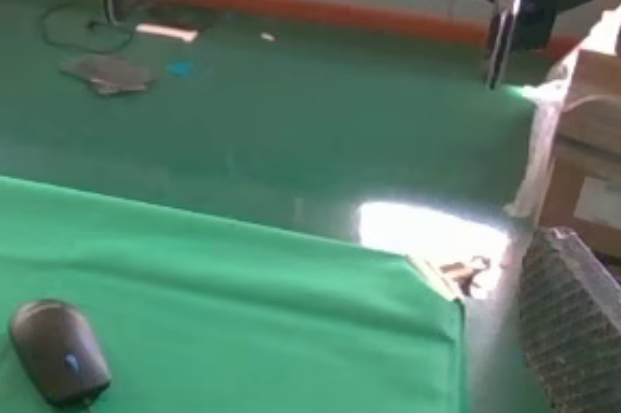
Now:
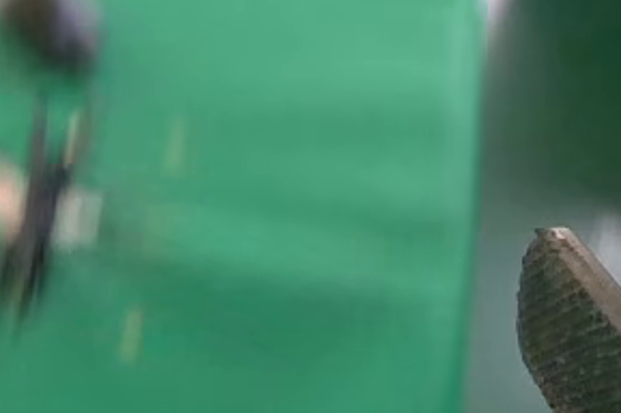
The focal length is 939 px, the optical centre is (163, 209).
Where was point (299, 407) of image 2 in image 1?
out of view
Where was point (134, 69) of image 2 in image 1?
[138, 403]
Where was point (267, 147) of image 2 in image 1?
out of view
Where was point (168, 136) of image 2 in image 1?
out of view
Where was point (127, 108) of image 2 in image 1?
out of view
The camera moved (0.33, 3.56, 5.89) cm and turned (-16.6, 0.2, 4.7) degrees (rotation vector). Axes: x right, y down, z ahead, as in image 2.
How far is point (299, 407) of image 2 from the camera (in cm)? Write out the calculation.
Same point in image 1: out of view, so can't triangulate
Depth by eye ≈ 48.4 cm
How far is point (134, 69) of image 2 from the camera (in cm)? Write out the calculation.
Same point in image 1: (138, 403)
Lens distortion: small
With the camera's turn undone = (138, 403) rotated by (16.6, -0.2, -4.7) degrees = (140, 130)
Parallax in y = 130 - 69 = 61 px
Pixels from centre = 130 - 209 = -79 px
Depth = (focal length · move down - pixels from centre · move ahead) / parallax = (939 · 3.56 - (-79) · 5.89) / 61 = (3342.84 - (-465.31)) / 61 = 3808.15 / 61 = 62.4 cm
